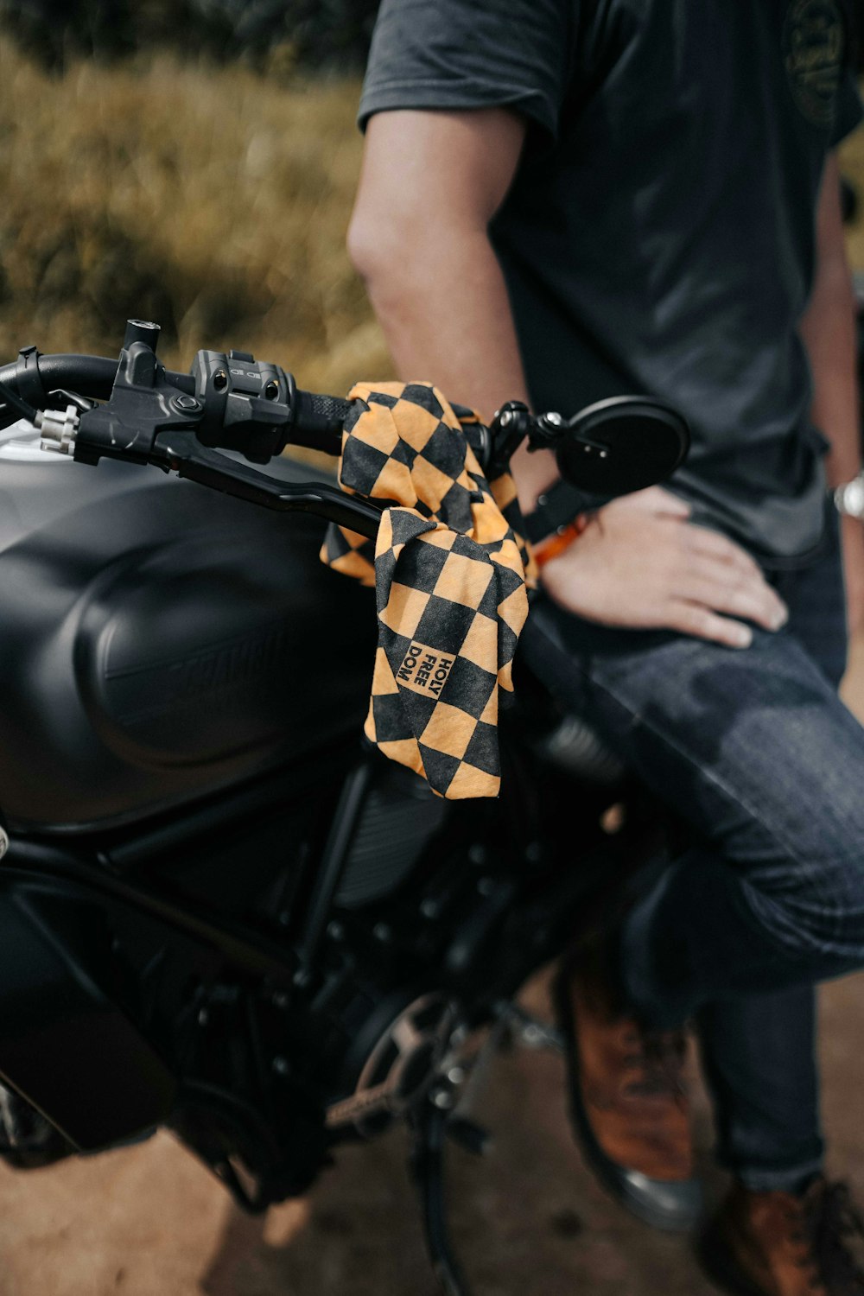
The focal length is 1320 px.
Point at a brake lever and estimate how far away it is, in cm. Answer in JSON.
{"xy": [261, 484], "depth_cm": 91.0}
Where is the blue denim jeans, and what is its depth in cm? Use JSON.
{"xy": [742, 849], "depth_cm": 120.1}
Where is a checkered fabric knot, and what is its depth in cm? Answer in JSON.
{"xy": [434, 585], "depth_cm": 89.8}
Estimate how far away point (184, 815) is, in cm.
111.9
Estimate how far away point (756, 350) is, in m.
1.30
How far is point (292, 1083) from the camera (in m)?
1.25
